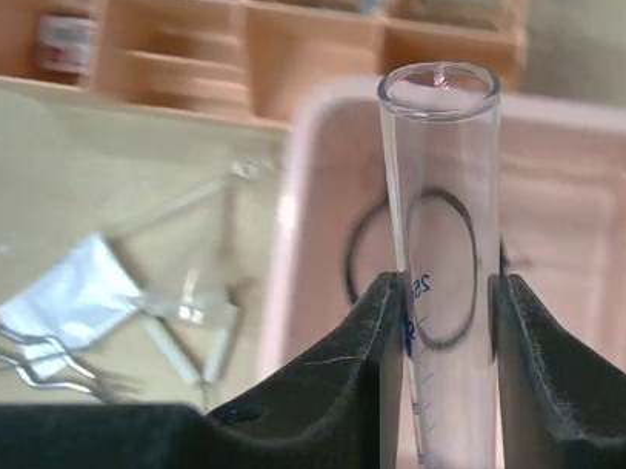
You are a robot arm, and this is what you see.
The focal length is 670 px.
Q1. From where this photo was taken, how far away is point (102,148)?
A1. Looks like 19.8 inches.

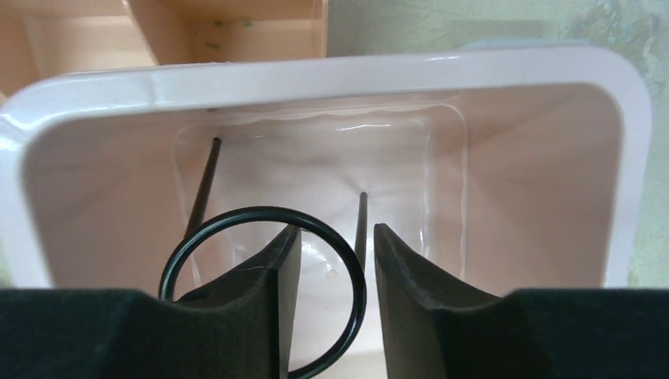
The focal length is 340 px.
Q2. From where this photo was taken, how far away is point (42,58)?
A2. Looks like 7.3 inches.

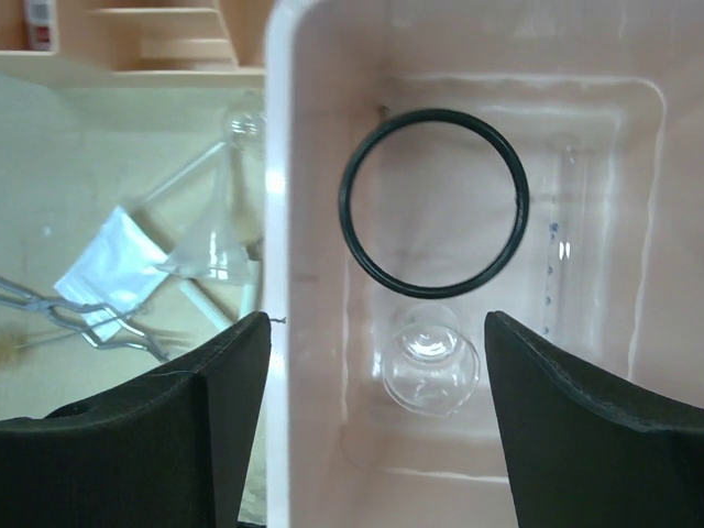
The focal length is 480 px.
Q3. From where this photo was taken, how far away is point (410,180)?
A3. Looks like 12.9 inches.

